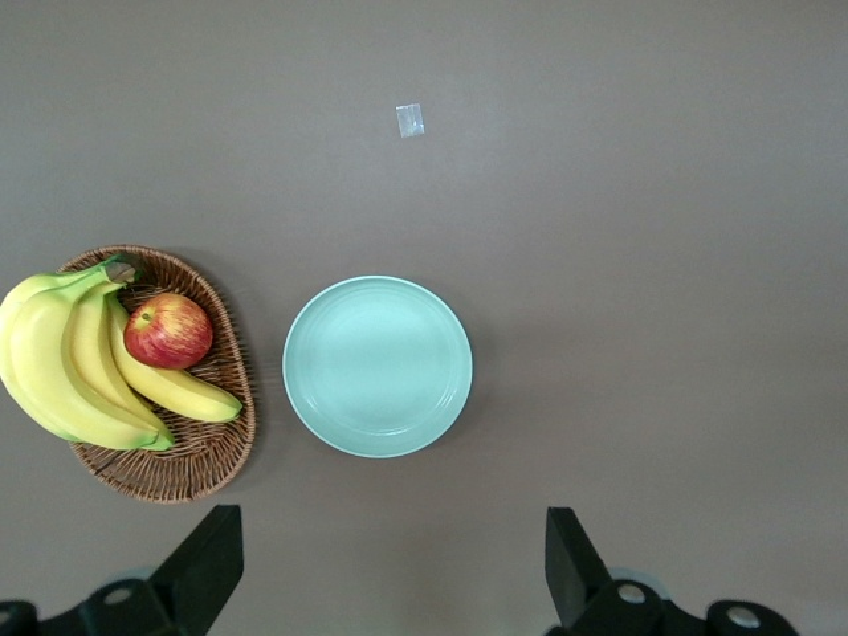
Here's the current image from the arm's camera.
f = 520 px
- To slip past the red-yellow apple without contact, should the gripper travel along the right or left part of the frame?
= right
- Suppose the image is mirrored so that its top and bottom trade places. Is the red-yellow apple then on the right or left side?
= left
